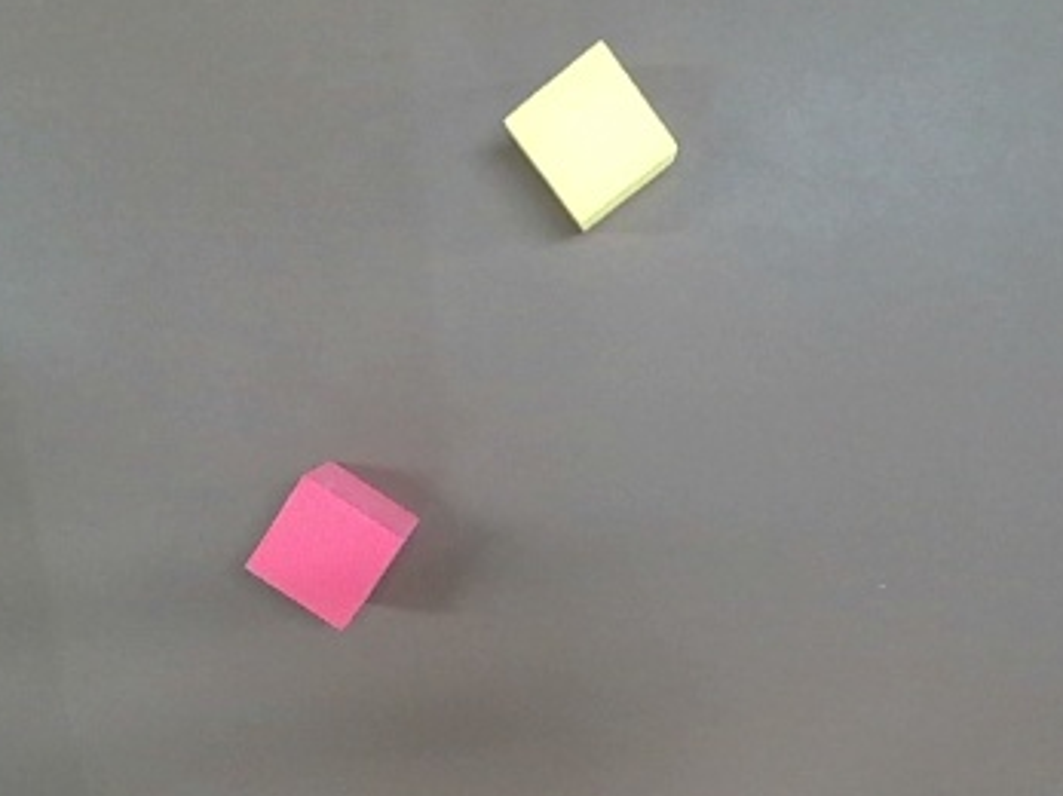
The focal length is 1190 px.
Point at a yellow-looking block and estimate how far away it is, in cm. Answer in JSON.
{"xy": [586, 130], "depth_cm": 57.1}
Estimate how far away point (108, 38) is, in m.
0.622
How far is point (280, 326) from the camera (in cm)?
65.0
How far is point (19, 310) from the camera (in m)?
0.650
